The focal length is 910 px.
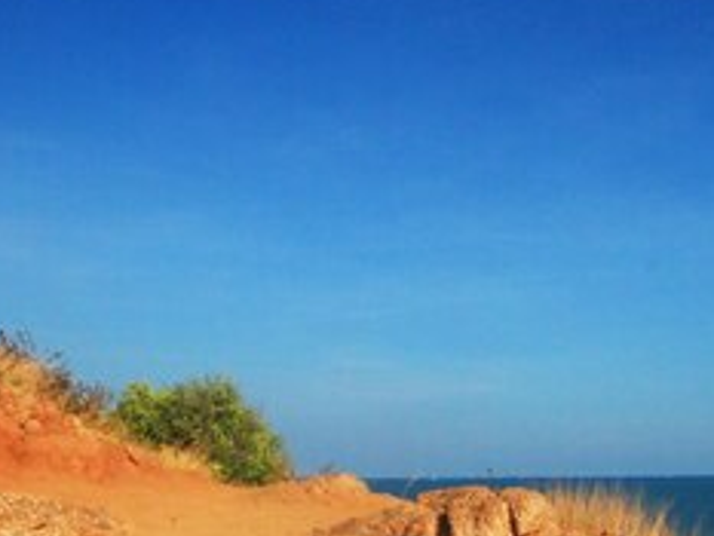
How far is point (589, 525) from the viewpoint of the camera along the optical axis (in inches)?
362

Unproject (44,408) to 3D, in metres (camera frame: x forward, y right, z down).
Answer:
(12.17, -3.77, 1.84)

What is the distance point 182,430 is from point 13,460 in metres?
4.55

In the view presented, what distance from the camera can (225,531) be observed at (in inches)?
393

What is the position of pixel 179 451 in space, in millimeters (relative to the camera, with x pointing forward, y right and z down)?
(14395, -2589, 2875)

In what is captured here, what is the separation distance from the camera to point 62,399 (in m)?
14.2

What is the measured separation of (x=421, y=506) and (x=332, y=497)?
7.15 feet

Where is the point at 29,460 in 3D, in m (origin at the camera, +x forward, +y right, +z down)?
(11.03, -3.60, 2.26)

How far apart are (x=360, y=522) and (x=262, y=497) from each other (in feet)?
8.04

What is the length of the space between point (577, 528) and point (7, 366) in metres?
8.72

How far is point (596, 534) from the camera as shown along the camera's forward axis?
8919 millimetres

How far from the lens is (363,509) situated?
1089 cm

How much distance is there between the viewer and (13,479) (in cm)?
1052

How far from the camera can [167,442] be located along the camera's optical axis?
49.8 feet

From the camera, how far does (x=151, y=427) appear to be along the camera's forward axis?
1532 centimetres

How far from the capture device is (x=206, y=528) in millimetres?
10040
